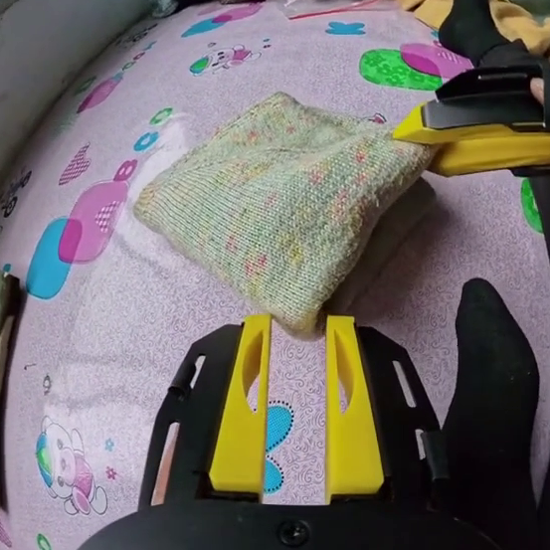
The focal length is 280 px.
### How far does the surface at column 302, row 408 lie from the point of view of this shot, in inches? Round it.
8 inches.

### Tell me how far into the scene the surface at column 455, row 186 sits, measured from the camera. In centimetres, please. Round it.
26 centimetres.

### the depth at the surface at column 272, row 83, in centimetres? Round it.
39 centimetres.

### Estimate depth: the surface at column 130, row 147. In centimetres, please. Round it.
41 centimetres.

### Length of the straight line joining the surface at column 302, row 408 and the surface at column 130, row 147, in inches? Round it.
18 inches.

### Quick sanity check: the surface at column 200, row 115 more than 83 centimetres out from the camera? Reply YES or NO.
NO.

